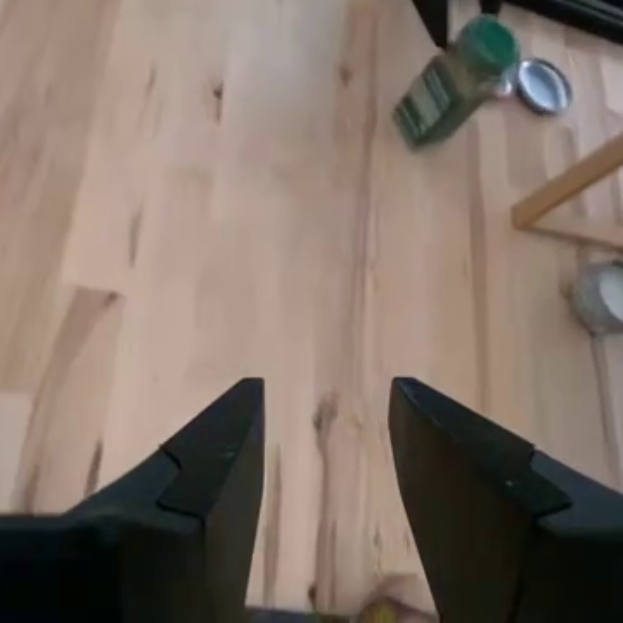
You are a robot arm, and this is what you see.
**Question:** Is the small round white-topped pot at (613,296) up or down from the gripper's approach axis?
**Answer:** Move the gripper down.

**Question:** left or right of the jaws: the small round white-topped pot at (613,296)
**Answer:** From what I can see, right.

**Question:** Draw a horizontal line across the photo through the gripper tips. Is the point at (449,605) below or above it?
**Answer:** In the photo, the point at (449,605) is below the gripper tips.

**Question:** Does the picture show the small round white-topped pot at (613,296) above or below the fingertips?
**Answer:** The small round white-topped pot at (613,296) appears above the fingertips in the picture.

